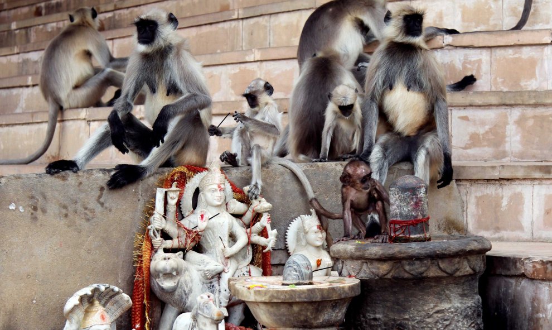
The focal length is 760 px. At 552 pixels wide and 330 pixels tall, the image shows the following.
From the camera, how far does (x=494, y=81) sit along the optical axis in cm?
585

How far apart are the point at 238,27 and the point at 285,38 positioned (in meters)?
0.57

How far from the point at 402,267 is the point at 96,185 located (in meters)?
1.70

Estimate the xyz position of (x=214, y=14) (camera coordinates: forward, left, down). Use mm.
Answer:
(7602, 608, -1494)

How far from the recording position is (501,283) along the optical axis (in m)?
3.92

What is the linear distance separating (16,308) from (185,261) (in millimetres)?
879

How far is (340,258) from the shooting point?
3.67m

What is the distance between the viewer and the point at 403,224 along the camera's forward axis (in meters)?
3.61

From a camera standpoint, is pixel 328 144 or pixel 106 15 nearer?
pixel 328 144

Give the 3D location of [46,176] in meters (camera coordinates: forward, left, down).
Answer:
(3.99, 1.20, 0.06)

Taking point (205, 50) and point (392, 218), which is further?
point (205, 50)

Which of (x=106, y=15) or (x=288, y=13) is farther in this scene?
(x=106, y=15)

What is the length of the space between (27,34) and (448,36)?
18.4 ft

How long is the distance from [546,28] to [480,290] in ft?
9.81

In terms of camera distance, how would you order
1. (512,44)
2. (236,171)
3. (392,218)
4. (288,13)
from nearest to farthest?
(392,218) → (236,171) → (512,44) → (288,13)

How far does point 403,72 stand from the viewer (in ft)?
15.3

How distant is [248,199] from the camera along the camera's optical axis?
4352 mm

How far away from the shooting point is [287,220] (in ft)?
14.8

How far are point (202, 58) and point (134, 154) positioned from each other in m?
2.59

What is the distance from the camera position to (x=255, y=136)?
15.2ft

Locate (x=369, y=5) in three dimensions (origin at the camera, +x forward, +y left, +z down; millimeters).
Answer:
(6125, -754, -1275)

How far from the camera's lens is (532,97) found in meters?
5.34

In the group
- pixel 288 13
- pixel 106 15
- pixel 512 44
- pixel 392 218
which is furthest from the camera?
pixel 106 15
